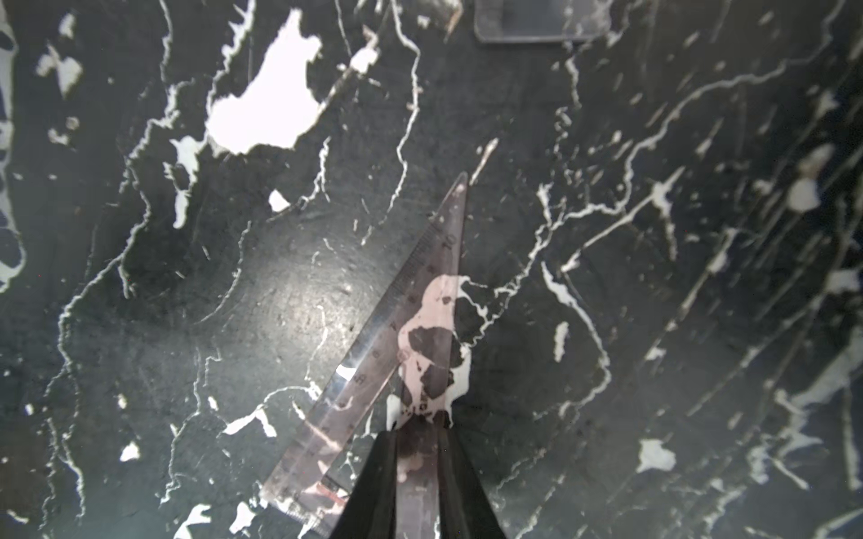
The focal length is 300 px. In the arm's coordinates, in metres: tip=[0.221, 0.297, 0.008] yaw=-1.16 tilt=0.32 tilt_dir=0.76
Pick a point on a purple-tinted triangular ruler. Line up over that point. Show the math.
Purple-tinted triangular ruler: pixel (420, 289)
Where the gripper would land: (422, 439)
Gap right in the image ≈ 0.000 m
Gap up in the image ≈ 0.047 m
Image right, in the arm's axes = (cos(yaw), sin(yaw)) = (cos(-1.16), sin(-1.16)) = (0.399, -0.917)
Image up, in the arm's axes = (-sin(yaw), cos(yaw)) = (0.917, 0.399)
Move = gap right × image right + gap up × image up = 0.000 × (0.399, -0.917) + 0.047 × (0.917, 0.399) = (0.043, 0.019) m
New position = tip + move = (0.221, 0.297) + (0.043, 0.019) = (0.264, 0.316) m
Length of the move = √(0.043² + 0.019²) = 0.047 m
Lined up before moving (within 0.02 m)? 0.047 ≥ 0.02, so no
